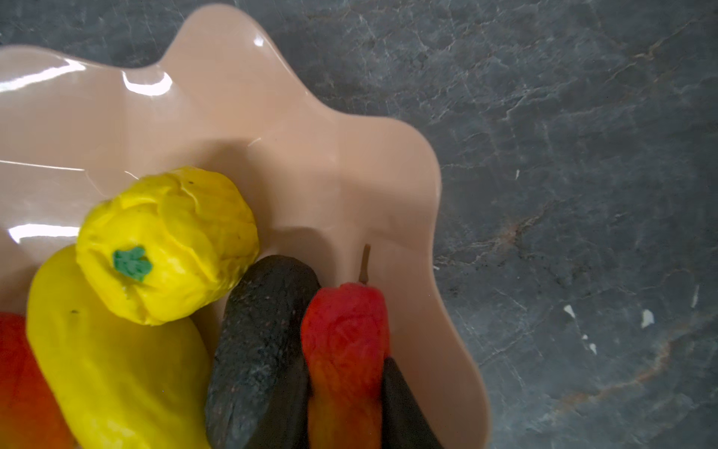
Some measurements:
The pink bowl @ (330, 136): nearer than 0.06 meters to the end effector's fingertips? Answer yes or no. No
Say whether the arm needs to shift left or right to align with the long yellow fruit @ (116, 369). Left
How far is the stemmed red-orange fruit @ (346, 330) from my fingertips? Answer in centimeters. 2.0 centimeters
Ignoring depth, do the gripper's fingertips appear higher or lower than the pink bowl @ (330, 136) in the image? Lower
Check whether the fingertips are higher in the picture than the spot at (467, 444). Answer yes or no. Yes
